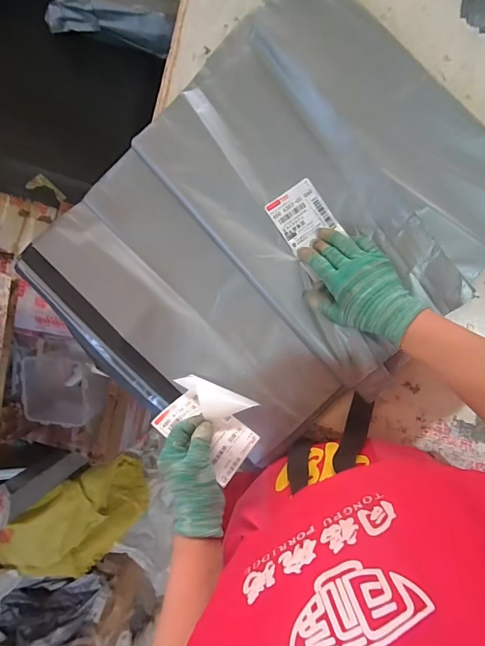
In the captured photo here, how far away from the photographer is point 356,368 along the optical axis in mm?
501

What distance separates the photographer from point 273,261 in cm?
51.5

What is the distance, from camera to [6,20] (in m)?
0.71

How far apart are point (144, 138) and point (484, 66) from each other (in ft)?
1.60

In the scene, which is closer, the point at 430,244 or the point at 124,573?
the point at 430,244

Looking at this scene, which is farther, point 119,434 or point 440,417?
point 119,434

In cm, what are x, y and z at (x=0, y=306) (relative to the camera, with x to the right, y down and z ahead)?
(-38.3, -2.6, 60.8)

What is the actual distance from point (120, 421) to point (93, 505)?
0.34m

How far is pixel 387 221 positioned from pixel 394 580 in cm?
41.7

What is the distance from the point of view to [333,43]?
0.46 m

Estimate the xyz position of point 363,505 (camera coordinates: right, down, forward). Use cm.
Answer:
(9.9, 14.8, 28.0)

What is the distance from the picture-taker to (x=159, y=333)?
1.833 ft

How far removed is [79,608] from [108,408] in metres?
0.81

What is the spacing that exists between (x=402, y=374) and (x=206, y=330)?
11.98 inches

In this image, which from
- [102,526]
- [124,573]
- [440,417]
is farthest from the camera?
[124,573]

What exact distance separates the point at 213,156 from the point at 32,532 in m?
1.00

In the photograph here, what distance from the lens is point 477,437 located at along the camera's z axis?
0.52 metres

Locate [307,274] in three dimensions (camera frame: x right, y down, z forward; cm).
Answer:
(9.5, -6.9, 50.7)

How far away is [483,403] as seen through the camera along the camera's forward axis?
0.38 m

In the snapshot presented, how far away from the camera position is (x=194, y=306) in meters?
0.55

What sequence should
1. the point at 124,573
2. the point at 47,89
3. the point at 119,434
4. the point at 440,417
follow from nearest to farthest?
the point at 440,417
the point at 47,89
the point at 119,434
the point at 124,573

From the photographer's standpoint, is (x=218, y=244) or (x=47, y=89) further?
(x=47, y=89)

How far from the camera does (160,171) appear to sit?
526 millimetres
